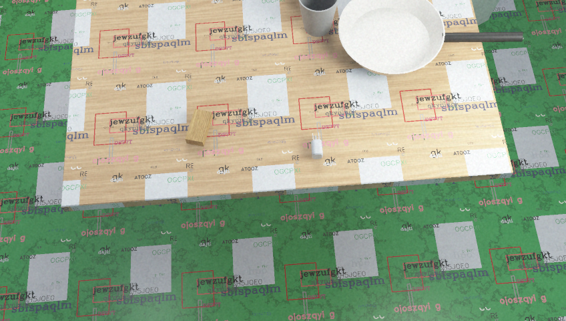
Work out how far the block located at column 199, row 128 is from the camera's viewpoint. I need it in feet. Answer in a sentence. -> The block located at column 199, row 128 lies at roughly 4.8 feet from the camera.
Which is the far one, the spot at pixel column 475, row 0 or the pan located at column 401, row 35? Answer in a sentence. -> Of the spot at pixel column 475, row 0 and the pan located at column 401, row 35, the one sitting further away is the spot at pixel column 475, row 0.
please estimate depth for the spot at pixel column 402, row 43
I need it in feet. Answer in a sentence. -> The spot at pixel column 402, row 43 has a depth from the camera of 5.1 feet.
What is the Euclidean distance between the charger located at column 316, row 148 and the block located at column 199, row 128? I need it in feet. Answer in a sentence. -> The distance of the charger located at column 316, row 148 from the block located at column 199, row 128 is about 0.8 feet.
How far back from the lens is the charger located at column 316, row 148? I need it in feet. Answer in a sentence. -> From the lens, the charger located at column 316, row 148 is about 4.7 feet away.
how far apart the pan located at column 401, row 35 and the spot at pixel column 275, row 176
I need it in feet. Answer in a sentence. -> The segment joining the pan located at column 401, row 35 and the spot at pixel column 275, row 176 has a length of 1.5 feet.
